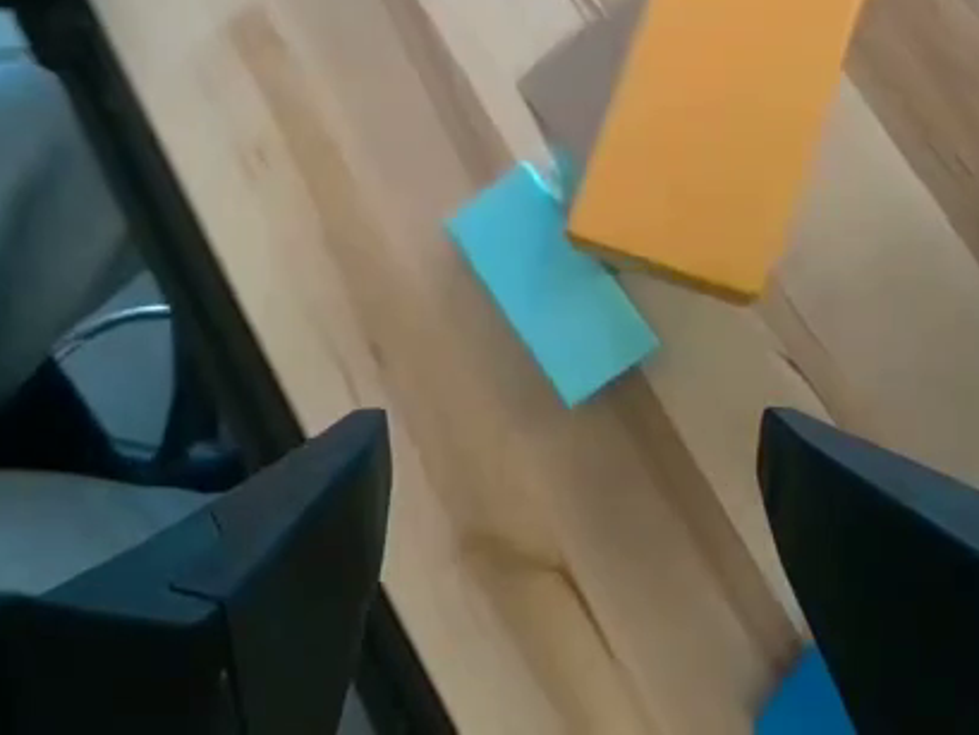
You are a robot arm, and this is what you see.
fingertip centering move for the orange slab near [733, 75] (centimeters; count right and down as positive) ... [+2.1, -4.7]
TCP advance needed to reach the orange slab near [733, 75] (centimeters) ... 2.0
